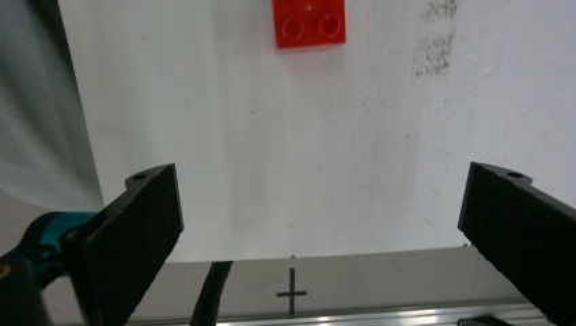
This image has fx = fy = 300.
Question: What's the z-distance of the red brick located at column 310, row 22 from the camera? Tell me briefly.
Answer: Looks like 6.1 inches.

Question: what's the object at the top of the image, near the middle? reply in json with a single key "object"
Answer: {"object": "red toy brick"}

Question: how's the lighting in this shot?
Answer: a bit dim and uneven

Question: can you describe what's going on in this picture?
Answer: a gripper with two dark jaws is open over a flat white surface with some dark smudges on it. a red toy brick sits on the surface ahead of the jaws. there's grey fabric off to the left and a strip of metal along the bottom, near a dark cross-shaped mark.

